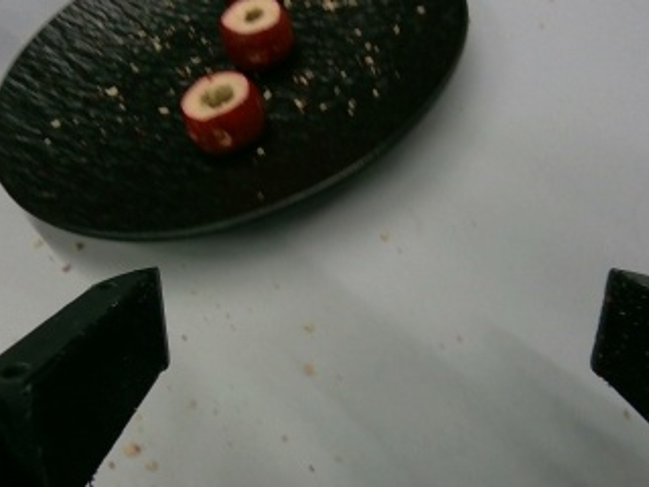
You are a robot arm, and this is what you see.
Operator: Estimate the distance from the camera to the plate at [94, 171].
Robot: 6.7 inches
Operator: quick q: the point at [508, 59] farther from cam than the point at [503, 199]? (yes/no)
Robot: yes
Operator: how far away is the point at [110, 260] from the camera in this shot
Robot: 6.5 inches
